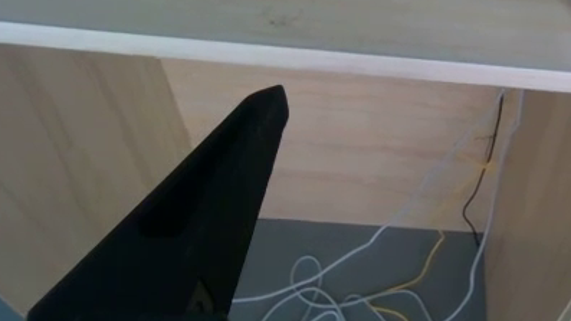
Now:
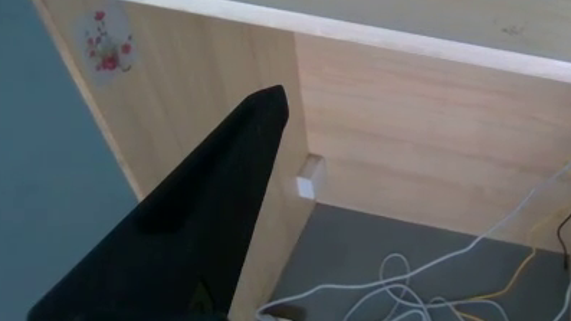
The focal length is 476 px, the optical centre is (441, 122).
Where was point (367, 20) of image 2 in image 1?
[108, 25]
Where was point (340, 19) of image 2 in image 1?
[74, 26]
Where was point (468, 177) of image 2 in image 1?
[366, 170]
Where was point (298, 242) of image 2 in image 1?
hidden
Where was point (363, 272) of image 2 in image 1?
[270, 280]
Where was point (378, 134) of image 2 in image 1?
hidden
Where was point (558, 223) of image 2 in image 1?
[463, 204]
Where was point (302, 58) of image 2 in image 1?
[164, 65]
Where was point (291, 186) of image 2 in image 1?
hidden
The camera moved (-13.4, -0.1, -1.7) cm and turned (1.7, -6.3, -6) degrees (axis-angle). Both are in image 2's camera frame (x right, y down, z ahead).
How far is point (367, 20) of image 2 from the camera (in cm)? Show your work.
In image 1: (108, 25)
Lens distortion: small
With the camera's turn undone = (108, 25) rotated by (-1.7, 6.3, 6) degrees = (192, 16)
Shift in x = 192 − 367 = -175 px
Pixels from centre = 192 − 441 = -249 px
Depth = (focal length × move right − pixels from centre × move ahead) ÷ shift = (476 × (-13.4) − (-249) × (-1.7)) ÷ (-175) = (-6378.4 − 423.3) ÷ (-175) = -6801.7 ÷ (-175) = 38.9 cm
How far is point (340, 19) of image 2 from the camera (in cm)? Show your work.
In image 1: (74, 26)
Lens distortion: too large to triangulate
Depth ≈ 38.0 cm
